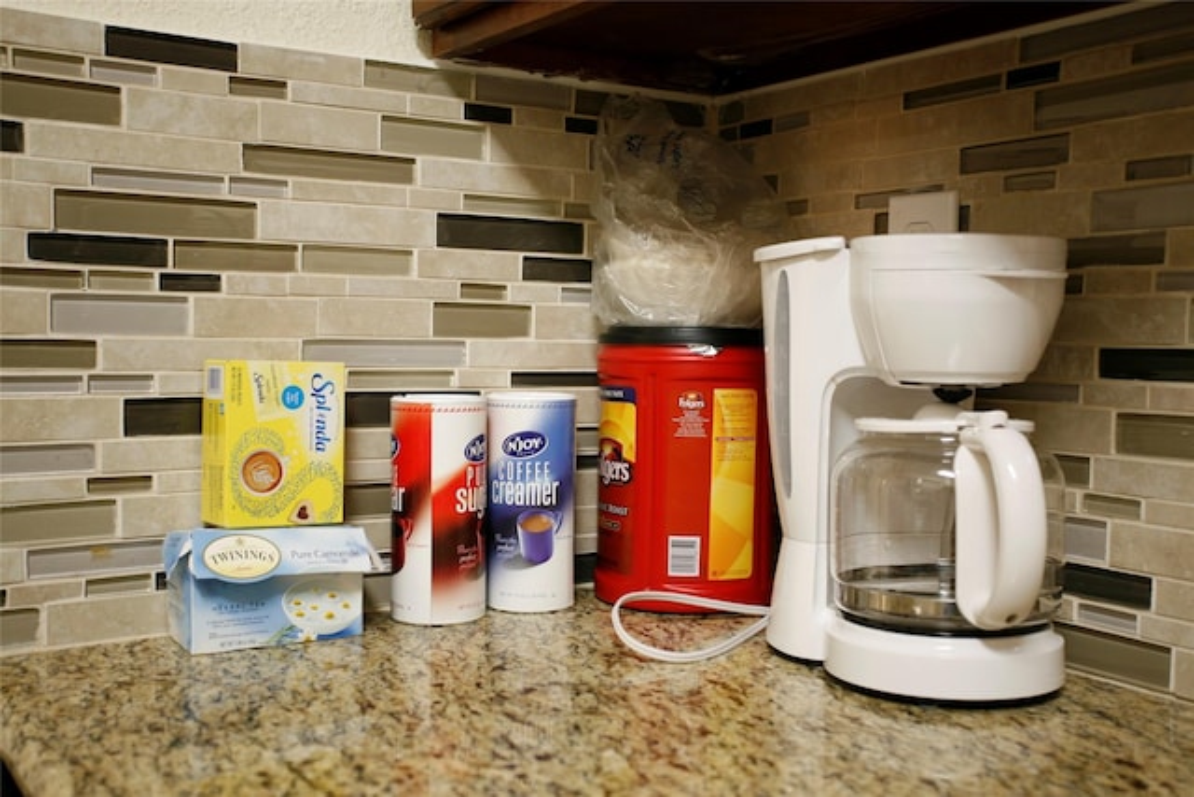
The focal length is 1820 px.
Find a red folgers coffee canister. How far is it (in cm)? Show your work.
Location: (685, 465)
Endpoints: (678, 327), (689, 607)
Apparent size = √((689 − 678)² + (607 − 327)²) = 280 px
True size ≈ 20.5 cm
Distance from the camera = focal length × true size / apparent size = 1820 × 20.5 / 280 = 133.2 cm
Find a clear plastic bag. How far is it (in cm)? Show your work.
Location: (676, 223)
Endpoints: (635, 97), (711, 325)
Apparent size = √((711 − 635)² + (325 − 97)²) = 240 px
True size ≈ 18.3 cm
Distance from the camera = focal length × true size / apparent size = 1820 × 18.3 / 240 = 138.8 cm
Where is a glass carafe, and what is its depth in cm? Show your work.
Location: (926, 525)
Endpoints: (833, 516), (1060, 536)
Apparent size = √((1060 − 833)² + (536 − 516)²) = 228 px
True size ≈ 15.5 cm
Distance from the camera = focal length × true size / apparent size = 1820 × 15.5 / 228 = 123.7 cm
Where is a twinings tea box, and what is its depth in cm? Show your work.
Location: (265, 585)
Endpoints: (168, 594), (379, 566)
Apparent size = √((379 − 168)² + (594 − 566)²) = 213 px
True size ≈ 14.5 cm
Distance from the camera = focal length × true size / apparent size = 1820 × 14.5 / 213 = 123.9 cm
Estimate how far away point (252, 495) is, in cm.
124.6
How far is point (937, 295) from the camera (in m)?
1.127
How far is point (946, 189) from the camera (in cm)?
130.0
